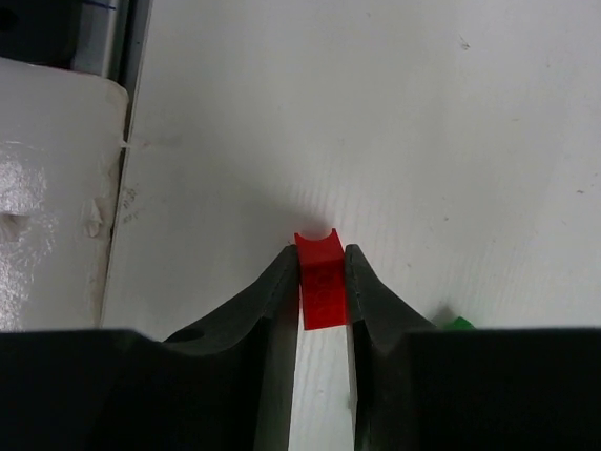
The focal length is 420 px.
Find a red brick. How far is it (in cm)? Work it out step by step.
Pixel: (323, 287)
Endpoints: (318, 240), (328, 327)
Apparent size = √((328 − 318)² + (327 − 240)²) = 88 px
Actual size ≈ 3.1 cm
Distance from the camera = focal length × actual size ÷ apparent size = 420 × 3.1 ÷ 88 = 14.8 cm
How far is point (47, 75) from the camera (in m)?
0.125
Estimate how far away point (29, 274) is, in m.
0.131
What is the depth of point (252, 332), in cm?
7.5
